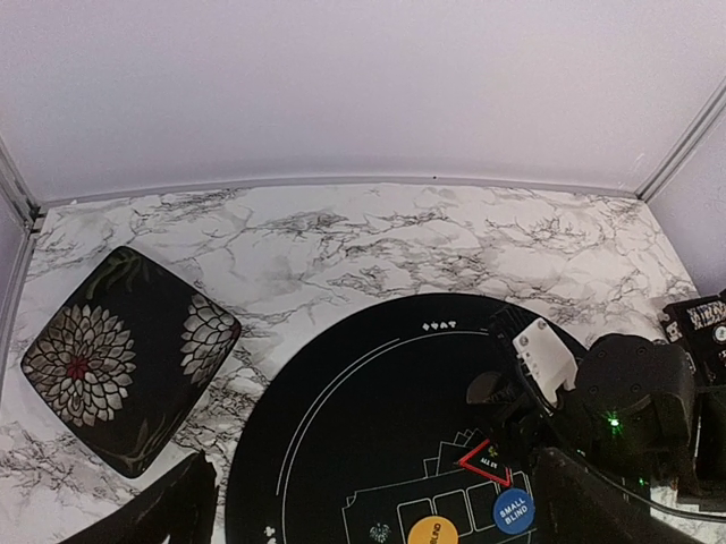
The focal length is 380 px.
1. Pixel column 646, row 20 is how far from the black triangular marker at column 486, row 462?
62.9cm
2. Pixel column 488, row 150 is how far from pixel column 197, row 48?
44.0cm
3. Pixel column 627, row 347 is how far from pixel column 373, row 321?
26.6cm
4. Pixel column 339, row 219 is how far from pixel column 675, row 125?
69.3cm
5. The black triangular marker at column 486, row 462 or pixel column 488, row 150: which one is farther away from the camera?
Pixel column 488, row 150
